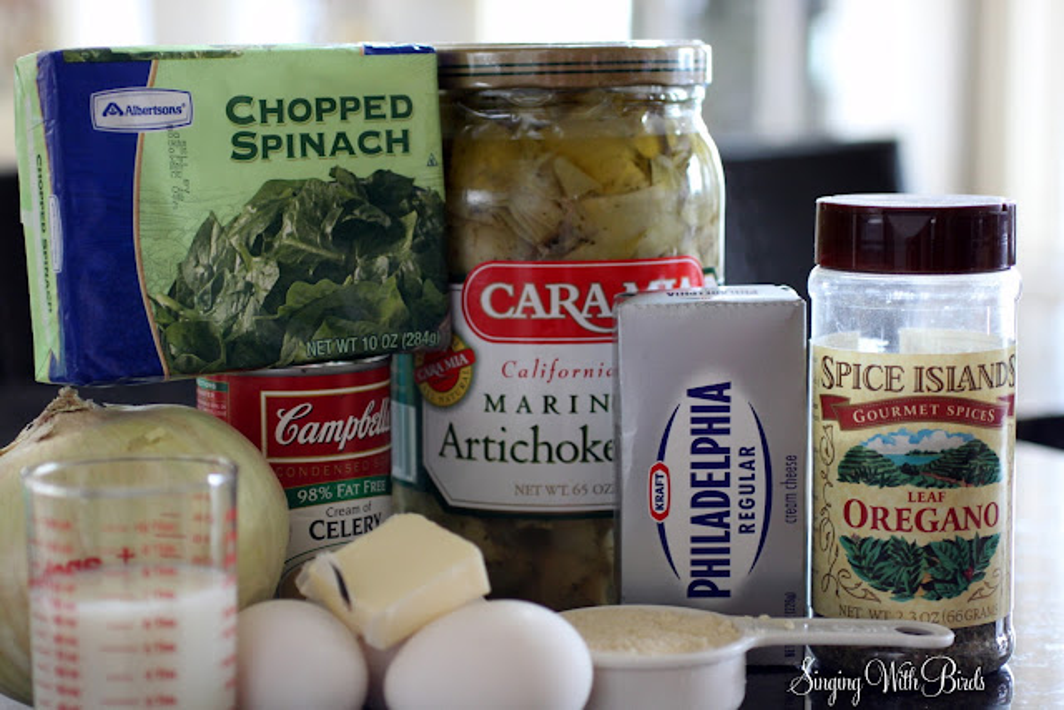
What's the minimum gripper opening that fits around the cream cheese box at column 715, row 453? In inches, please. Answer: 2.4in.
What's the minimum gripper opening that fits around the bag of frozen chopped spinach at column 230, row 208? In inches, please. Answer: 5.4in.
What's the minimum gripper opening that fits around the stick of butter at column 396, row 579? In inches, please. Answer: 1.4in.
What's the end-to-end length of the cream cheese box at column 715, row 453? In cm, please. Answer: 12.4cm.
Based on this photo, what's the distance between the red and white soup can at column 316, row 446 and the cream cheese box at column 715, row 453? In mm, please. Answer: 136mm.
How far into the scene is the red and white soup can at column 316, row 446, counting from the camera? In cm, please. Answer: 71.8cm.
